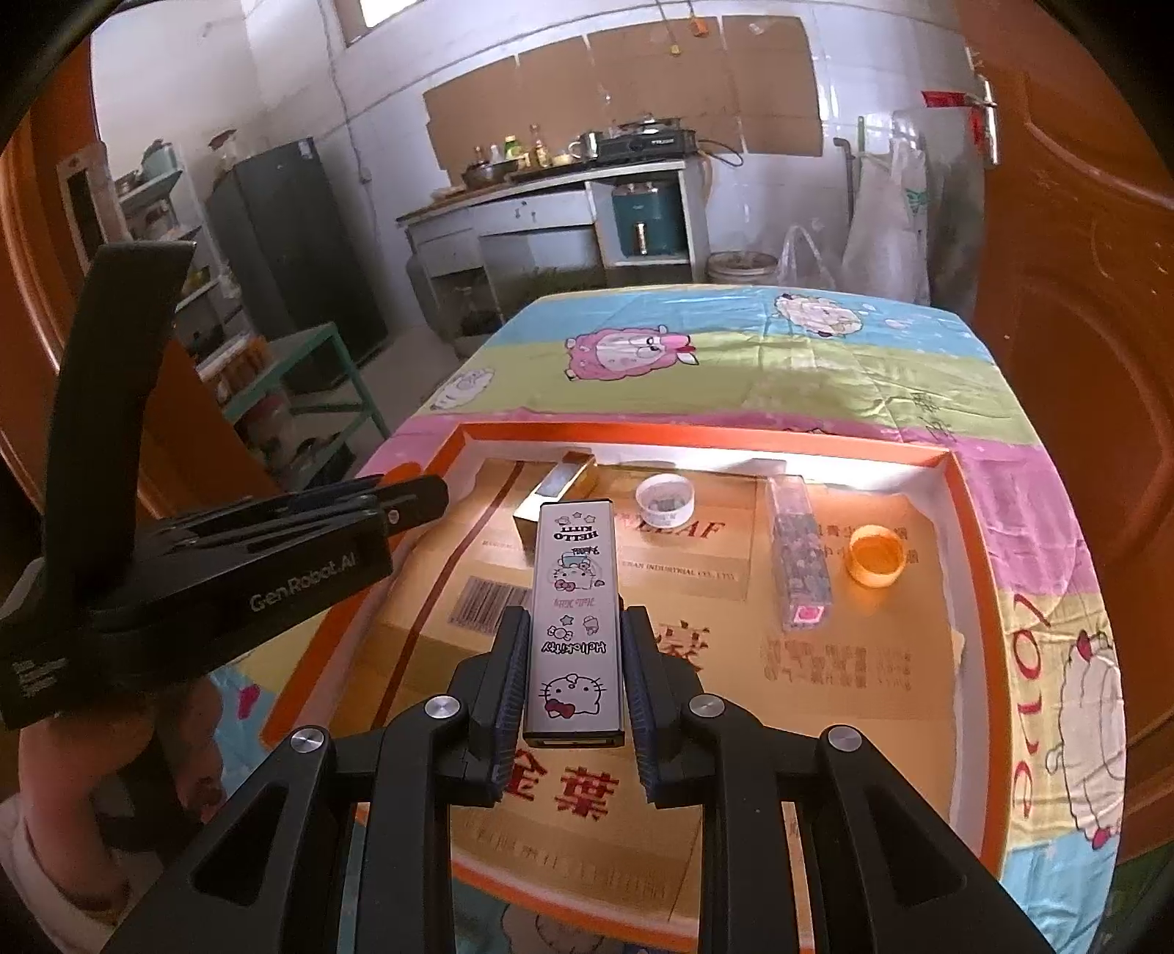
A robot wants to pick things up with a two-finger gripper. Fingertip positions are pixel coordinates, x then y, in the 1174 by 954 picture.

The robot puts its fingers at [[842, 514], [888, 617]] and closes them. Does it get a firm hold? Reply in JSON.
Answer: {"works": true}

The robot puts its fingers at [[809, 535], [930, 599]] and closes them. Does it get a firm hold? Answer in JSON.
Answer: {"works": false, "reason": "blocked"}

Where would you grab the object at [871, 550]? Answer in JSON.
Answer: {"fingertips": [[837, 535], [907, 591]]}

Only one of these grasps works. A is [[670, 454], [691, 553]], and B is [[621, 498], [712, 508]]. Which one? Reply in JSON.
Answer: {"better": "B", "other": "blocked"}

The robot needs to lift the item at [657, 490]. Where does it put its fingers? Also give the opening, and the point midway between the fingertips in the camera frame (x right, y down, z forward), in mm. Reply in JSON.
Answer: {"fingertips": [[616, 505], [714, 496]], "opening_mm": 52, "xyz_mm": [45, -1, 234]}

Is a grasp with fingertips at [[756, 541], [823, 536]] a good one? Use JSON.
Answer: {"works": true}

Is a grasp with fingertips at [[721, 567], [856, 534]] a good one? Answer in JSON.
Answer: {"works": true}

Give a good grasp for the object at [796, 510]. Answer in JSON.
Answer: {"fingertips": [[749, 551], [834, 548]]}

